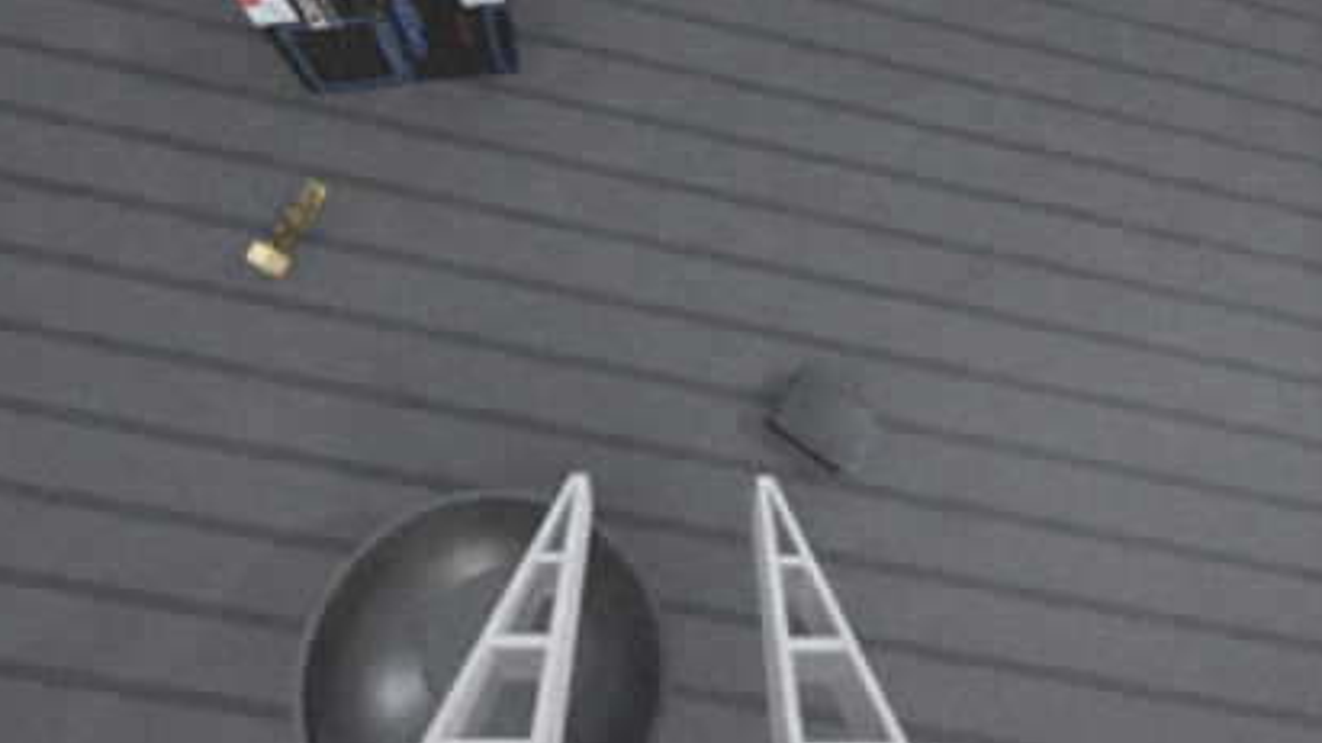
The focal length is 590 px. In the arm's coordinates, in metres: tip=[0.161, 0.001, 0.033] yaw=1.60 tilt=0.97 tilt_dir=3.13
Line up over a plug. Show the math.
Plug: at (825, 422)
Spot straight below the gripper: (655, 506)
Error right in the picture ≈ 0.068 m
Error up in the picture ≈ 0.035 m
Picture right, in the arm's axes = (cos(yaw), sin(yaw)) = (cos(1.60), sin(1.60)) = (-0.029, 1.000)
Picture up, in the arm's axes = (-sin(yaw), cos(yaw)) = (-1.000, -0.029)
Move = error right · picture right + error up · picture up = 0.068 · (-0.029, 1.000) + 0.035 · (-1.000, -0.029) = (-0.037, 0.067) m
Target = tip + move = (0.161, 0.001) + (-0.037, 0.067) = (0.124, 0.068) m
Distance to move = √((-0.037)² + 0.067²) = 0.077 m
Lined up before the move (within 0.02 m)? 0.077 ≥ 0.02, so no
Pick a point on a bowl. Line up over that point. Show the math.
Bowl: at (416, 651)
Spot straight below the gripper: (655, 506)
Error right in the picture ≈ -0.087 m
Error up in the picture ≈ -0.055 m
Picture right, in the arm's axes = (cos(yaw), sin(yaw)) = (cos(1.60), sin(1.60)) = (-0.029, 1.000)
Picture up, in the arm's axes = (-sin(yaw), cos(yaw)) = (-1.000, -0.029)
Move = error right · picture right + error up · picture up = -0.087 · (-0.029, 1.000) + (-0.055) · (-1.000, -0.029) = (0.058, -0.085) m
Target = tip + move = (0.161, 0.001) + (0.058, -0.085) = (0.219, -0.084) m
Distance to move = √(0.058² + (-0.085)²) = 0.103 m
Lined up before the move (within 0.02 m)? 0.103 ≥ 0.02, so no
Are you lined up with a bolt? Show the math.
Bolt: at (287, 233)
Spot straight below the gripper: (655, 506)
Error right in the picture ≈ -0.153 m
Error up in the picture ≈ 0.107 m
Picture right, in the arm's axes = (cos(yaw), sin(yaw)) = (cos(1.60), sin(1.60)) = (-0.029, 1.000)
Picture up, in the arm's axes = (-sin(yaw), cos(yaw)) = (-1.000, -0.029)
Move = error right · picture right + error up · picture up = -0.153 · (-0.029, 1.000) + 0.107 · (-1.000, -0.029) = (-0.103, -0.156) m
Target = tip + move = (0.161, 0.001) + (-0.103, -0.156) = (0.058, -0.155) m
Distance to move = √((-0.103)² + (-0.156)²) = 0.187 m
Lined up (within 0.02 m)? 0.187 ≥ 0.02, so no
